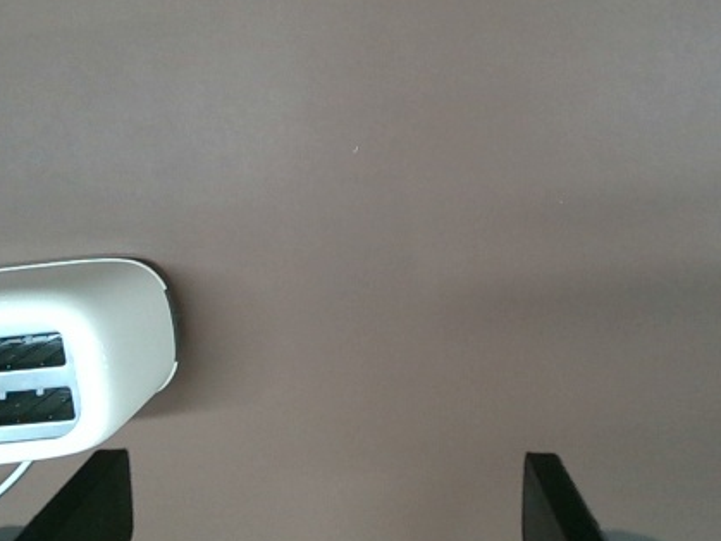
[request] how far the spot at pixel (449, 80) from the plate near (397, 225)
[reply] I can't see the plate here.
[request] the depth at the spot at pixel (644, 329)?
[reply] 64.0 centimeters from the camera.
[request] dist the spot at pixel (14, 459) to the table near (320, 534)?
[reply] roughly 30.6 centimeters
